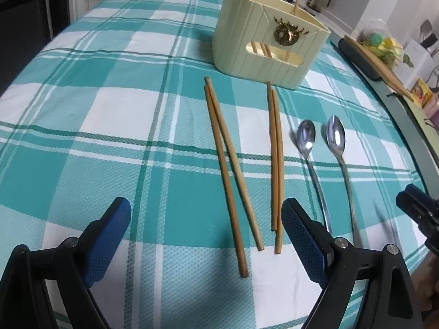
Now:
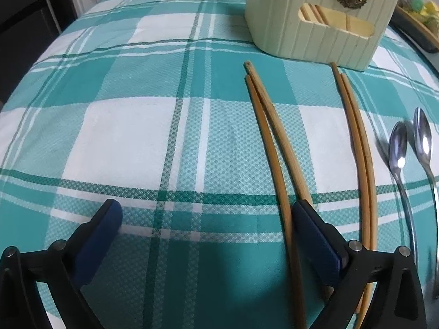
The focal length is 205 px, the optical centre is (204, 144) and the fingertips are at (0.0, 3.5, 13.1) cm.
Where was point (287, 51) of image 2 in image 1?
[235, 72]
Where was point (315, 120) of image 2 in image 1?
[245, 115]
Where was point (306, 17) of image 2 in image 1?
[254, 49]
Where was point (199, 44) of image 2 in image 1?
[176, 60]
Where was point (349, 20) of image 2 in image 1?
[288, 53]
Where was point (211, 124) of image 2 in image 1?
[180, 109]
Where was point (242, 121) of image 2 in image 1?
[199, 110]
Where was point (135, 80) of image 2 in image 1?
[131, 78]
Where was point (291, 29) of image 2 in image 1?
[239, 57]
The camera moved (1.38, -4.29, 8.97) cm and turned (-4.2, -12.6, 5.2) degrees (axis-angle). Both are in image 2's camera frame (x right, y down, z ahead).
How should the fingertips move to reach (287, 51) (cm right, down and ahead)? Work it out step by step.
Match in image 1: (235, 72)
Lens distortion: too large to triangulate
Depth ≈ 18.3 cm
Right of the camera ≈ 8.6 cm
Down from the camera ≈ -9.5 cm
From the fingertips = (right, down, depth) - fingertips = (8.6, -9.5, 18.3) - (0.0, 3.5, 13.1) = (8.6, -13.0, 5.2) cm
Between the fingers? no
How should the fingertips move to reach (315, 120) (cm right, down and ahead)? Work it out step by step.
Match in image 1: (245, 115)
Lens distortion: large, but it has little effect on this depth
Without the rotation = (245, 115) rotated by (4.2, 12.6, -5.2) degrees = (292, 91)
Disparity in y = 91 - 120 = -29 px
Pixels from centre = 91 - 144 = -53 px
Depth = (focal length · move down - pixels from centre · move ahead) / disparity = (205 · (-4.29) - (-53) · 8.97) / (-29) = (-879.45 - (-475.41)) / (-29) = -404.04 / (-29) = 13.9 cm
Right of the camera ≈ 8.4 cm
Down from the camera ≈ -1.8 cm
From the fingertips = (right, down, depth) - fingertips = (8.4, -1.8, 13.9) - (0.0, 3.5, 13.1) = (8.4, -5.3, 0.8) cm
Between the fingers? no
